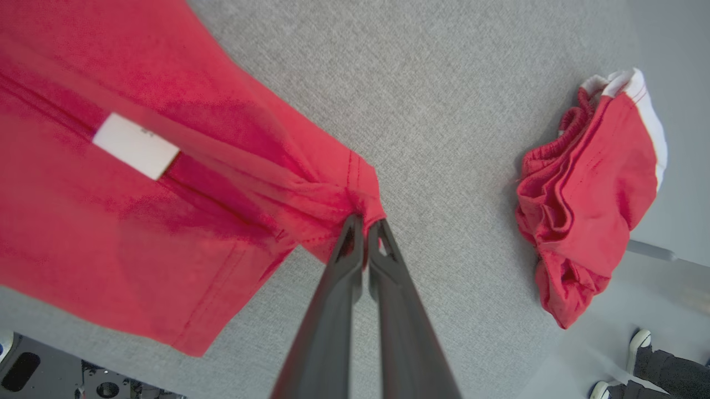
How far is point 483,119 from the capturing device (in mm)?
180

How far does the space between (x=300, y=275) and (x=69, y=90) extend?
0.133m

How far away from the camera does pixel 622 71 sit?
241 mm

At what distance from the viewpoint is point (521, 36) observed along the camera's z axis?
0.179 meters

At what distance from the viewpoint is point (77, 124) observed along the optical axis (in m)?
0.102

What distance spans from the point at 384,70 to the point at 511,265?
18.7cm

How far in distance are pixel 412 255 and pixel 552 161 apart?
0.114m

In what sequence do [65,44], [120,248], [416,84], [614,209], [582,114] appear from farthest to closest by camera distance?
1. [614,209]
2. [582,114]
3. [416,84]
4. [120,248]
5. [65,44]

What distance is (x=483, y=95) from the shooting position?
0.175 metres

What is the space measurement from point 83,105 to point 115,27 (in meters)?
0.032

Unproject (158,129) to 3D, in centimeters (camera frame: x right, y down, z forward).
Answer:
(-7.8, -2.7, 10.8)

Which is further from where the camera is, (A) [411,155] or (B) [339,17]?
(A) [411,155]

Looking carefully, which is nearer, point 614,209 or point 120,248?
point 120,248

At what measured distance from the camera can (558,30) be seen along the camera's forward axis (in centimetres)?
19.4

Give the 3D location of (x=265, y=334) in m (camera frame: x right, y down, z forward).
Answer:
(-0.054, 0.086, 0.167)

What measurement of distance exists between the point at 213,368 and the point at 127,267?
0.087 metres

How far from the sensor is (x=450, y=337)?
0.220 m

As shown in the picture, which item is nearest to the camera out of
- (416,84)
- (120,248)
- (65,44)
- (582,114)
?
(65,44)

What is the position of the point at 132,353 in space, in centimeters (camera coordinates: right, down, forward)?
(-12.5, 8.9, 14.8)

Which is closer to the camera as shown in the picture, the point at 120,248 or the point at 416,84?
the point at 120,248

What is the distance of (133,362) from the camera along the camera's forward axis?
15.0cm

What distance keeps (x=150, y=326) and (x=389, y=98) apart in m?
0.175

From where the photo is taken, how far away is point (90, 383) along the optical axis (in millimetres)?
149
